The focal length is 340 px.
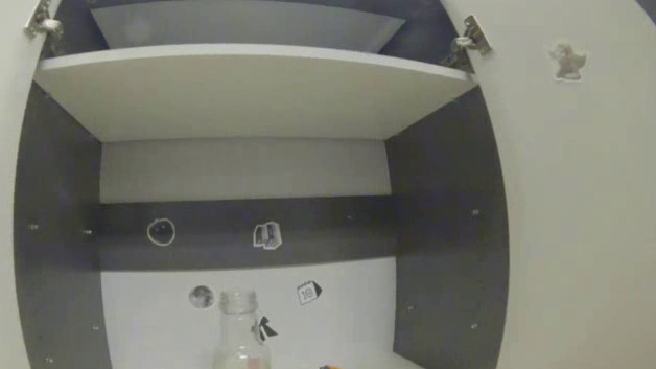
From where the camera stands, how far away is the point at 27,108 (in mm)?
216

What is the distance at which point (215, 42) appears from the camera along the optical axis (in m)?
0.491

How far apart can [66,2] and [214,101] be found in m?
0.242

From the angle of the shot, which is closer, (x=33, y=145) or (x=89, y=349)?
(x=33, y=145)

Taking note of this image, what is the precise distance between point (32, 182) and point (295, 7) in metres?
0.434

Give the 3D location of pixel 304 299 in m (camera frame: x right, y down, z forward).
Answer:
(-0.033, 0.222, 0.541)

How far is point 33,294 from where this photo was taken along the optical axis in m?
0.205

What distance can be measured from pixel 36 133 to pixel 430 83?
0.459 metres

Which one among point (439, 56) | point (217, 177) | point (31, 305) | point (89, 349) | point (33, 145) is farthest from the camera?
point (217, 177)

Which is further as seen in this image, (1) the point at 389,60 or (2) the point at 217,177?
(2) the point at 217,177

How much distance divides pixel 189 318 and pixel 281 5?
0.575m

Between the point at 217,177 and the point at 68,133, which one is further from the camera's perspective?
the point at 217,177

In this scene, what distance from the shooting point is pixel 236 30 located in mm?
472

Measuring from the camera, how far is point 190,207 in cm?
50.3

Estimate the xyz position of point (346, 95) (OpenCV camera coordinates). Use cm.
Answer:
(2.8, -13.0, 42.2)

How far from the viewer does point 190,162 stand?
51.6 cm

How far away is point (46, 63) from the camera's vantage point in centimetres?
21.9

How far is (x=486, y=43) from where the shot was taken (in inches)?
13.82

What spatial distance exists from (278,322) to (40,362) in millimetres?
393

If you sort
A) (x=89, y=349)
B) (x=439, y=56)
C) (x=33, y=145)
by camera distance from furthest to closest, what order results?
1. (x=439, y=56)
2. (x=89, y=349)
3. (x=33, y=145)

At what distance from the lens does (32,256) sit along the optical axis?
0.712 feet

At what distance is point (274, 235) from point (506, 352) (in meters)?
0.409

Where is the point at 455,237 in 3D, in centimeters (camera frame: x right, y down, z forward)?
(18.6, 8.1, 44.9)
